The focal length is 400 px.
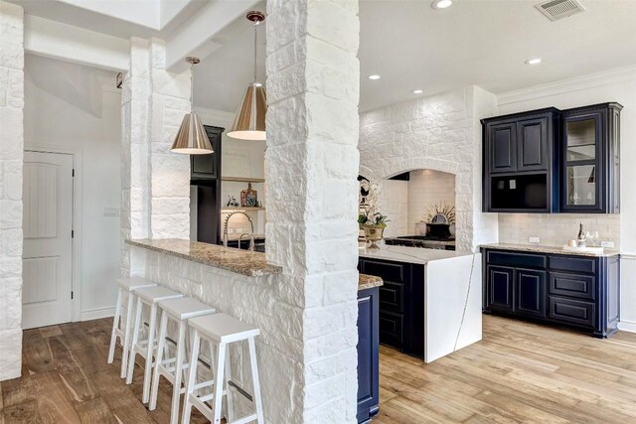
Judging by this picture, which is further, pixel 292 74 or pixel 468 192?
pixel 468 192

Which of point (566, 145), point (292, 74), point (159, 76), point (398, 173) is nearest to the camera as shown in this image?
point (292, 74)

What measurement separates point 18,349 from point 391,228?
16.1 feet

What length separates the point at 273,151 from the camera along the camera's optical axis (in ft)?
6.48

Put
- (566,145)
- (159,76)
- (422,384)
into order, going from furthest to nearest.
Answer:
(566,145), (159,76), (422,384)

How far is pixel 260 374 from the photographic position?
2.10m

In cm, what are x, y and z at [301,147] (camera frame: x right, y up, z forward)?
(-8, 30, 182)

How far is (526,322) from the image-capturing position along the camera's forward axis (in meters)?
4.67

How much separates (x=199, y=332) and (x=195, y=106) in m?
4.47

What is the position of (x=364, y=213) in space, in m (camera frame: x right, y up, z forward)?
(0.49, -0.02, 4.19)

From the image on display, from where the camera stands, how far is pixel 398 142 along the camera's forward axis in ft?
19.3

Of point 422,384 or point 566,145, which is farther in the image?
point 566,145

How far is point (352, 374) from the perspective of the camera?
2.04 m

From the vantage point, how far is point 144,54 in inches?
139

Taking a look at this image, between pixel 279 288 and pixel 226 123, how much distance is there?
4.91 meters

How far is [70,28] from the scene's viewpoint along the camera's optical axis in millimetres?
3346

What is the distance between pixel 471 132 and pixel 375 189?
1.77m

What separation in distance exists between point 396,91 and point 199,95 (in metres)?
2.63

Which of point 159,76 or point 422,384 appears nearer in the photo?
point 422,384

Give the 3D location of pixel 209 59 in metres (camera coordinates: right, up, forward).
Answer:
(-1.11, 1.56, 4.04)

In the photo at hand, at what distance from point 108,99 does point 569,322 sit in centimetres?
588

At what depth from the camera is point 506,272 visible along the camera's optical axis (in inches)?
189

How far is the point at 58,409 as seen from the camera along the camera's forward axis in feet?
8.38
